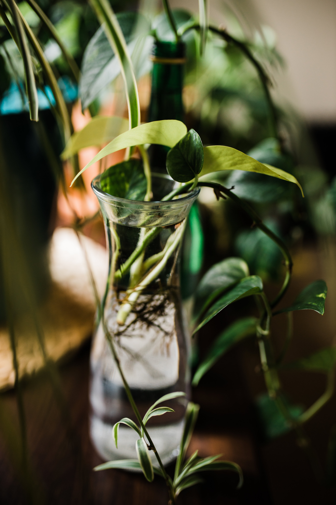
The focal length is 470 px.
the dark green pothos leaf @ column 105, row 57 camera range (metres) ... 0.359
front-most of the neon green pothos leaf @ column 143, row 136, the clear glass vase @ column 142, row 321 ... neon green pothos leaf
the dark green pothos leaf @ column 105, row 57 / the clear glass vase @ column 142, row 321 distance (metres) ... 0.201
